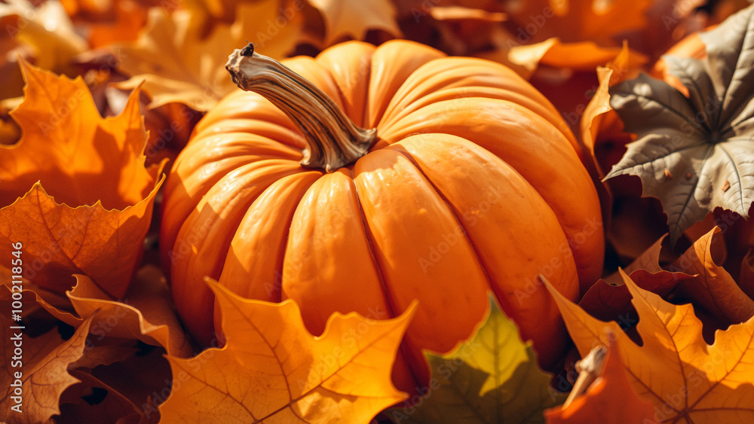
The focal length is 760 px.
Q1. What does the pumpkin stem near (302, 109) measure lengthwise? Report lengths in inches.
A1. 3.6

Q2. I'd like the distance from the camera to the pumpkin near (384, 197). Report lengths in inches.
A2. 15.7

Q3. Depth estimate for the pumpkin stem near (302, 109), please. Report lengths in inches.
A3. 16.8

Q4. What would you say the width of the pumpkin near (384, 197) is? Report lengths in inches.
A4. 9.4

